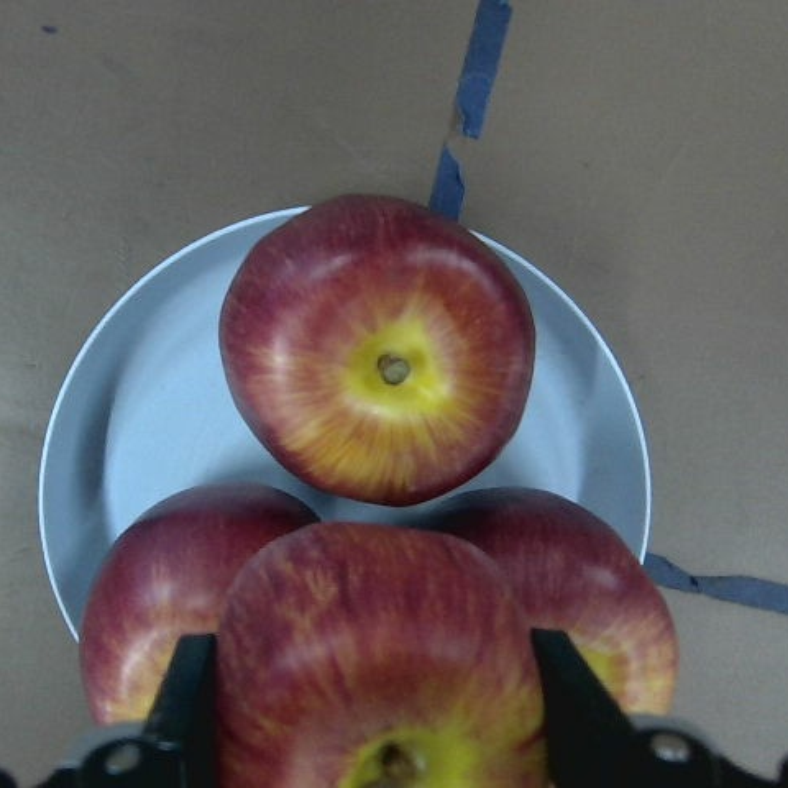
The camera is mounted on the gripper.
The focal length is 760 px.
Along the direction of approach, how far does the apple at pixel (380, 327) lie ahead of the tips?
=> 0.6 inches
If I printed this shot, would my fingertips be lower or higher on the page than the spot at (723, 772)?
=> higher
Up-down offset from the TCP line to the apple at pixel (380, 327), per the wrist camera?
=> up by 2.9 inches
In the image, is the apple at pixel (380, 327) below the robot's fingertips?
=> no
